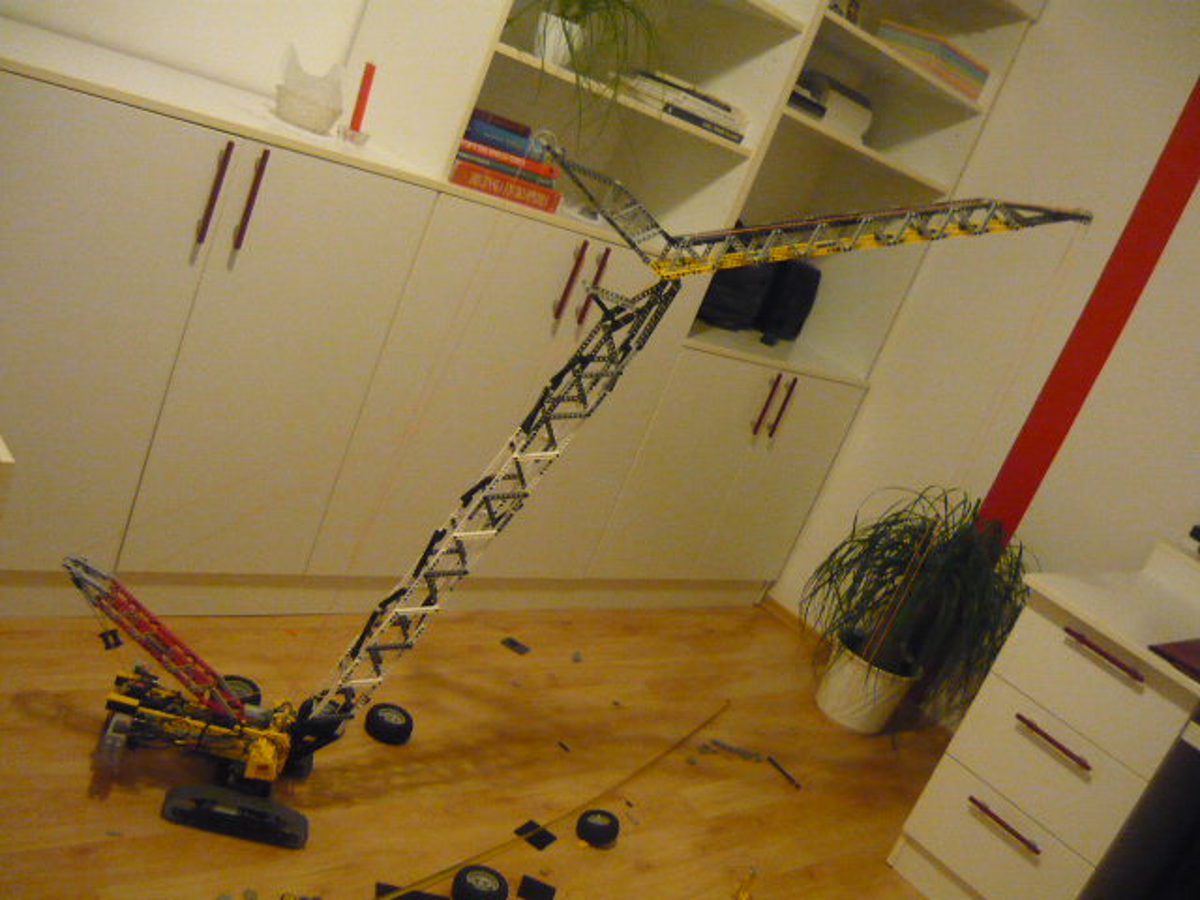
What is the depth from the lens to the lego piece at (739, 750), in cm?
285.7
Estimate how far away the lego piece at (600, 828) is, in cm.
231.4
